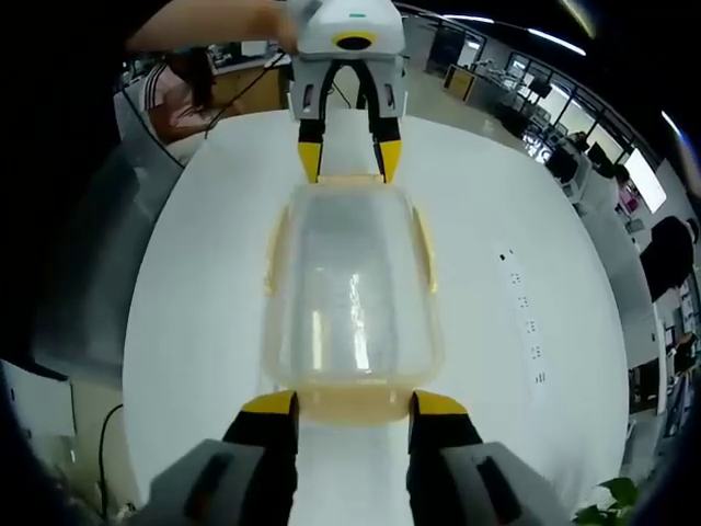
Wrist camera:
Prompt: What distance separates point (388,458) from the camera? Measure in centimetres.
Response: 18.9 cm

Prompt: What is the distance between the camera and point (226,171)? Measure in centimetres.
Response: 34.2 cm

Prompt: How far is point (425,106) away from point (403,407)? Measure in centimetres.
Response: 367.3 cm

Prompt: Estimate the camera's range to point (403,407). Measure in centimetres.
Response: 10.7 cm

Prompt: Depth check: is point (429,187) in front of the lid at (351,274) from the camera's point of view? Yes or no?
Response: no

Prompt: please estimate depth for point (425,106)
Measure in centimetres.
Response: 248.9 cm

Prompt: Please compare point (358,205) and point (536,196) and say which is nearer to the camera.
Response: point (358,205)

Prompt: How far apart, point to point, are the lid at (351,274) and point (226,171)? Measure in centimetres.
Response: 33.4 cm

